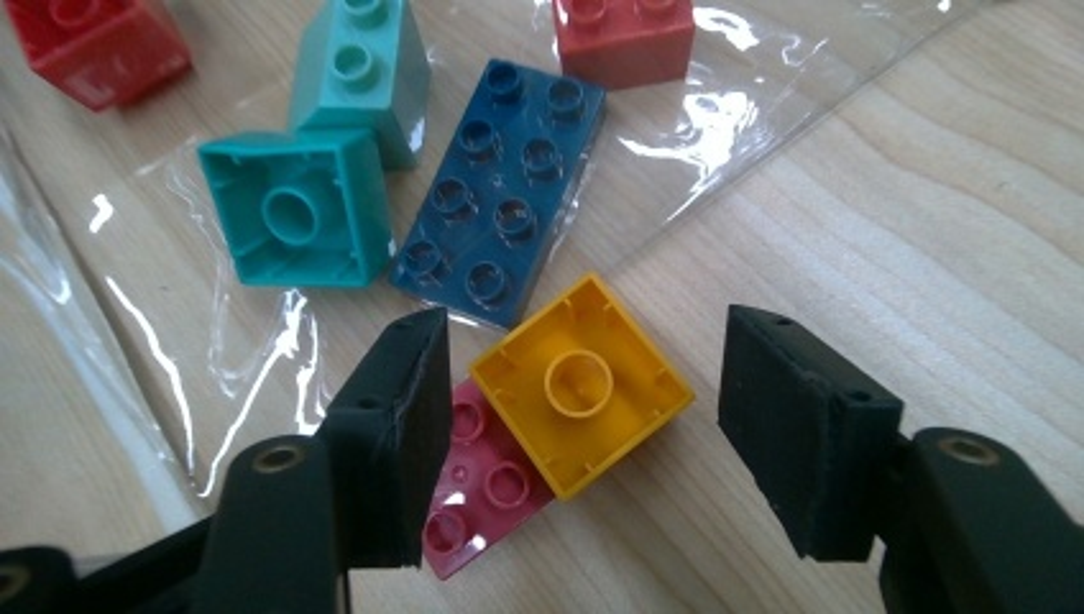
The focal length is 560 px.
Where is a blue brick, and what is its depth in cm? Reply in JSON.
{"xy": [479, 241], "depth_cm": 12.9}
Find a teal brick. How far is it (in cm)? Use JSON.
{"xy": [364, 65], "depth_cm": 12.1}
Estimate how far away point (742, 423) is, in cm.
9.1
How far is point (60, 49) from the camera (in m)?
0.141
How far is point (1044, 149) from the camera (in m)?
0.128
